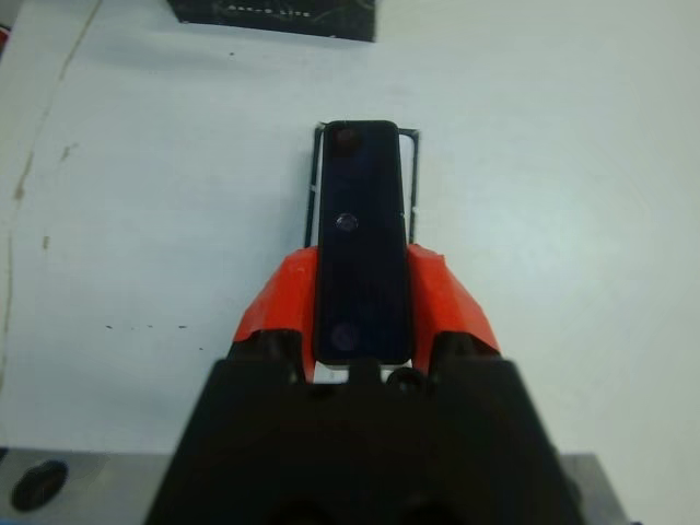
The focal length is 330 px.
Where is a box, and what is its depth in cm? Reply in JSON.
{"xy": [343, 19], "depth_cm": 16.1}
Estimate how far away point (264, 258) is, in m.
0.16
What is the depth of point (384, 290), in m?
0.10
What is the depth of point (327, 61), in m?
0.17
